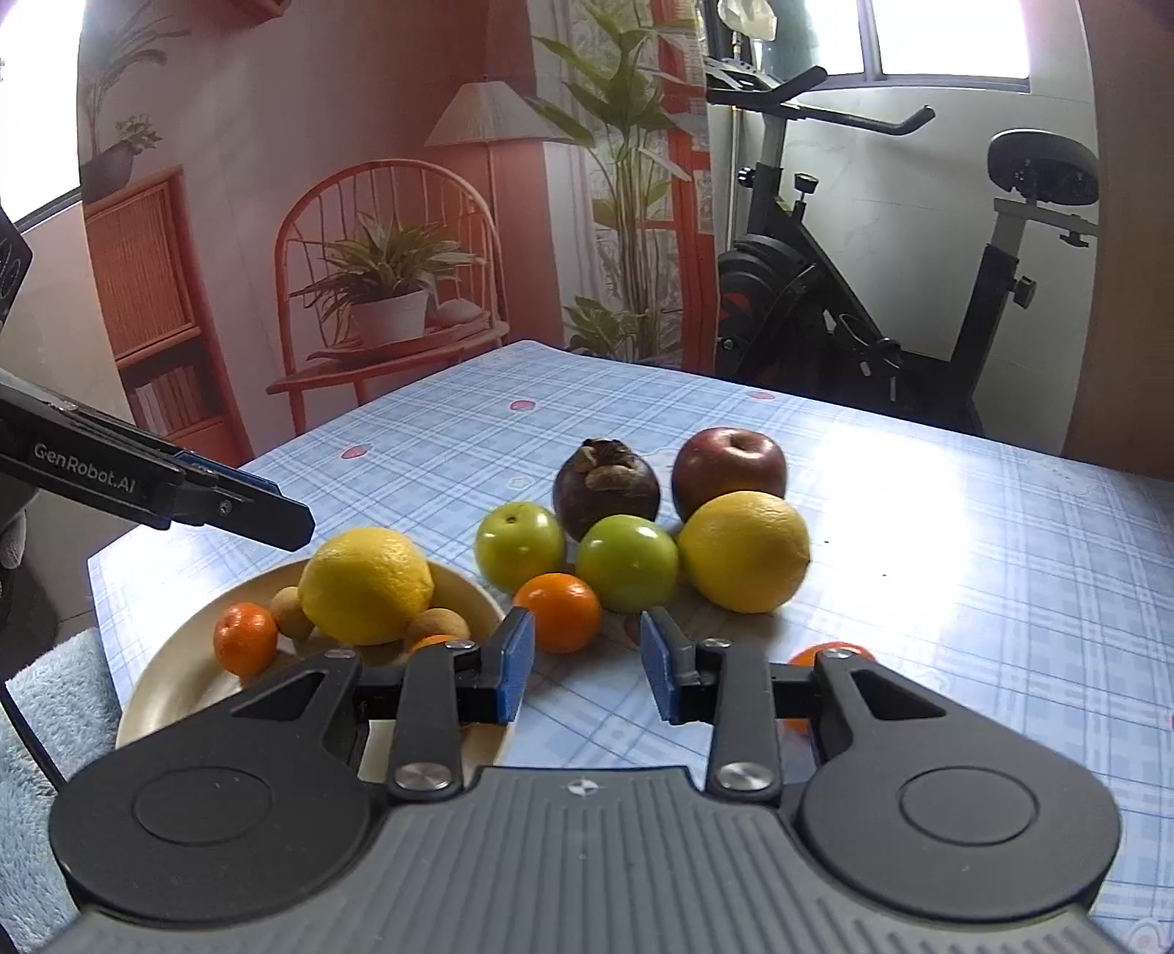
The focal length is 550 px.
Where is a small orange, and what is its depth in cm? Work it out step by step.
Position in the image: (564, 607)
Endpoints: (542, 574), (581, 649)
Apparent span = sqrt((581 - 542)^2 + (649 - 574)^2) = 85 px
Actual span ≈ 3.6 cm
Distance = focal length * actual span / apparent span = 550 * 3.6 / 85 = 23.3 cm
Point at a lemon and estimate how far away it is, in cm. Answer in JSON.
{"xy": [743, 544], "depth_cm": 22.6}
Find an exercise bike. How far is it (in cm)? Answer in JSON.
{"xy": [797, 329], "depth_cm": 111.1}
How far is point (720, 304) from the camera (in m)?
1.288
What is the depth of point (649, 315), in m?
1.126
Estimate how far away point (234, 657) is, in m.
0.213
